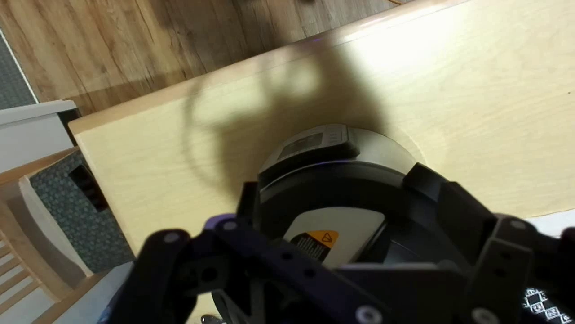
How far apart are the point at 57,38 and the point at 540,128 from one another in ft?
5.45

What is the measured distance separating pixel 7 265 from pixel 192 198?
0.83 m

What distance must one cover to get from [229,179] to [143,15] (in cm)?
102.6

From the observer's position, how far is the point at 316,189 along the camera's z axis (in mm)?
307

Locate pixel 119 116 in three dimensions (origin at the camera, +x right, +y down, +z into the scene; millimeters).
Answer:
(-307, -83, 594)

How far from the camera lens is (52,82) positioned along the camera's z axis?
4.693ft

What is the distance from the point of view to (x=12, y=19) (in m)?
1.36

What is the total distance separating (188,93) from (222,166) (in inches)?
5.49

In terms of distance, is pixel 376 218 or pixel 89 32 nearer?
pixel 376 218

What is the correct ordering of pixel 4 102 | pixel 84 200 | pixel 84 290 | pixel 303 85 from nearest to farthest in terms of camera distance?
1. pixel 303 85
2. pixel 84 200
3. pixel 84 290
4. pixel 4 102

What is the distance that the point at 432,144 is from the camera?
0.53 metres

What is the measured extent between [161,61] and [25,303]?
955 millimetres

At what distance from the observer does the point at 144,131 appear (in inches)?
23.41

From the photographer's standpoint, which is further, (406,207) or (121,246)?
(121,246)

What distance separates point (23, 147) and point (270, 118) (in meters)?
1.13

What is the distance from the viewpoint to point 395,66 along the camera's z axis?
0.50m

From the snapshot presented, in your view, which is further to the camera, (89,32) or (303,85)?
(89,32)

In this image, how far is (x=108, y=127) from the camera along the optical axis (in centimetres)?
60.2

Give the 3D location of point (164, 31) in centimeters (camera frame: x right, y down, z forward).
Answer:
(-49.1, -51.7, 129.6)

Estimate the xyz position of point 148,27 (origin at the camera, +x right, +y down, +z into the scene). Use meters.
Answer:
(-0.558, -0.533, 1.299)

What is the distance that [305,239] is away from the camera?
0.997 feet

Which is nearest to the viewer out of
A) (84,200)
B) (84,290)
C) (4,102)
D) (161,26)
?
(84,200)

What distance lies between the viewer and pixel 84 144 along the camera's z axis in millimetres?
620
